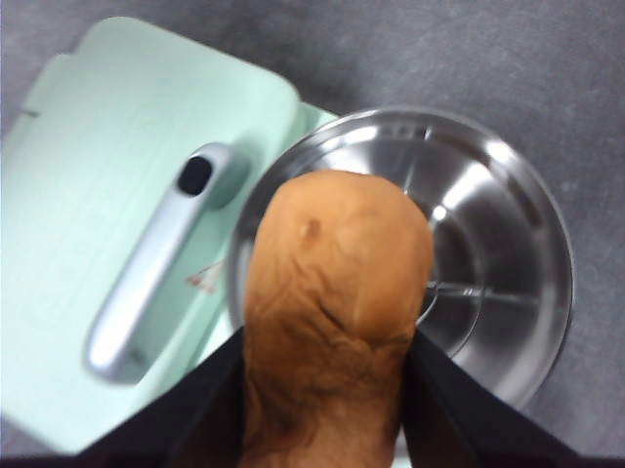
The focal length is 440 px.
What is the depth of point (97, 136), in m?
0.279
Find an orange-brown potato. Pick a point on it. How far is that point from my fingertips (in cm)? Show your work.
Where the fingertips would meet: pixel (323, 338), depth ≈ 12.3 cm
Orange-brown potato: pixel (342, 263), depth ≈ 9.6 cm
Forward = object depth - fingertip depth = 9.6 - 12.3 = -2.7 cm
Right of the fingertips ≈ 0.4 cm
Down from the fingertips ≈ -2.3 cm
Distance = √(forward² + right² + down²) = √((-2.7)² + 0.4² + (-2.3)²) = 3.6 cm
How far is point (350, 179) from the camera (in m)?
0.108
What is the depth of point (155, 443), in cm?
7.0
